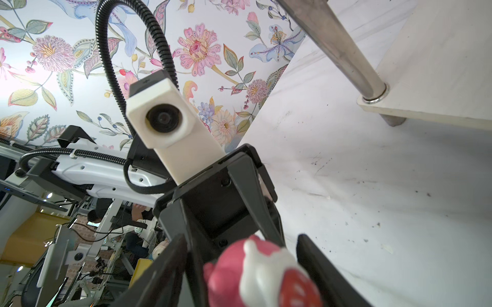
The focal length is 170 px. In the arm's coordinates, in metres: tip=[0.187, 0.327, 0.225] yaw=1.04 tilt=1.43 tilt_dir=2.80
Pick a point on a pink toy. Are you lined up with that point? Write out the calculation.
Pink toy: pixel (257, 276)
Going straight down, the gripper lands at: (400, 298)
Gap right in the picture ≈ 0.031 m (measured in the arm's xy plane; from this camera angle, the point appears left of the landing spot)
Gap up in the picture ≈ -0.023 m (measured in the arm's xy plane; from this camera angle, the point appears above the landing spot)
Picture right, in the arm's axes = (cos(yaw), sin(yaw)) = (cos(1.04), sin(1.04)) = (0.506, 0.862)
Picture up, in the arm's axes = (-sin(yaw), cos(yaw)) = (-0.862, 0.506)
Move = gap right · picture right + gap up · picture up = 0.031 · (0.506, 0.862) + (-0.023) · (-0.862, 0.506) = (0.036, 0.015) m
Target = tip + move = (0.187, 0.327) + (0.036, 0.015) = (0.223, 0.342) m
Distance to move = √(0.036² + 0.015²) = 0.039 m
Lined up (within 0.02 m)? 0.039 ≥ 0.02, so no
